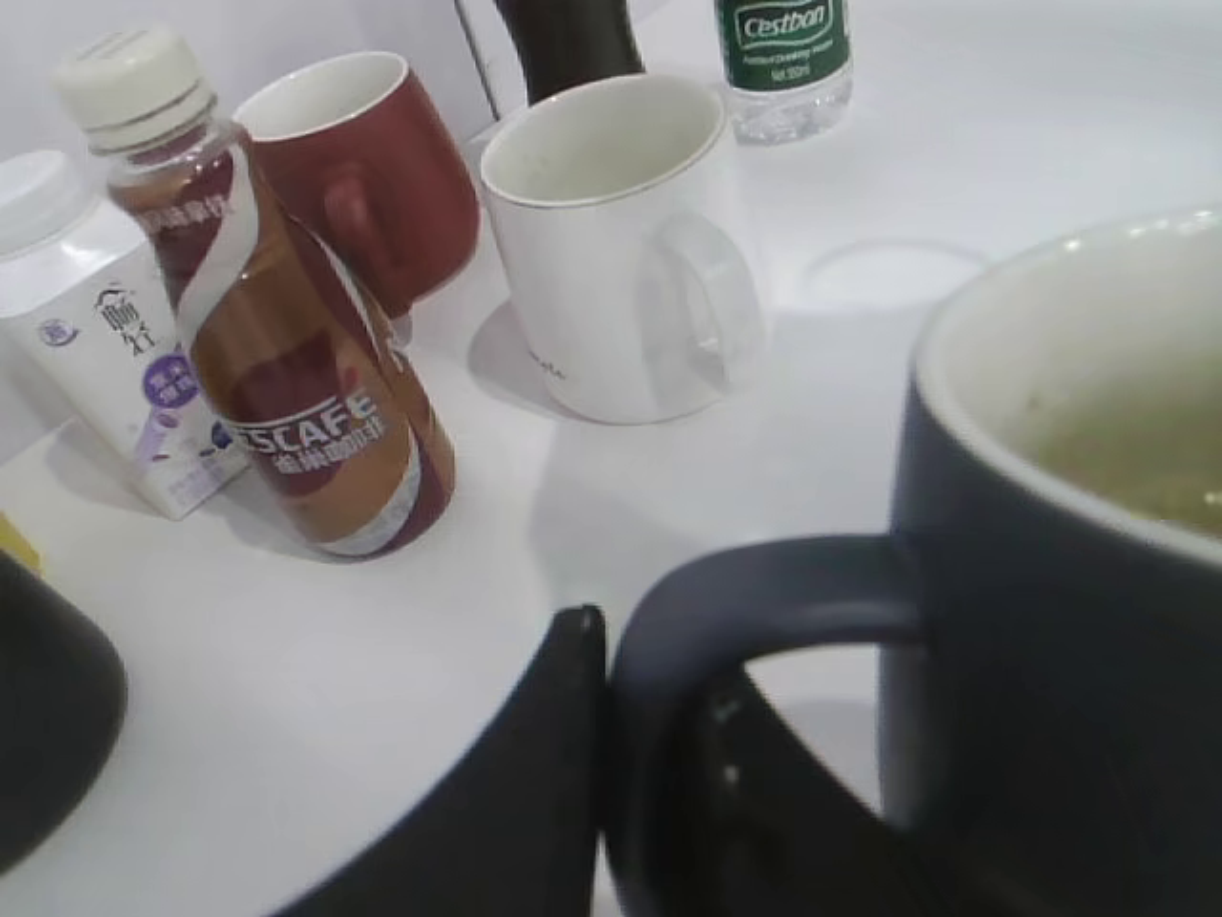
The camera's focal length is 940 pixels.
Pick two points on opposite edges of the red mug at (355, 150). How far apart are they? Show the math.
True size ≈ 11.3 cm
Edge pixels: (309, 68), (434, 291)
Apparent size = √((434 − 309)² + (291 − 68)²) = 256 px
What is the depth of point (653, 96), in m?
0.317
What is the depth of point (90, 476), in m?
0.375
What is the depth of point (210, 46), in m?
0.415
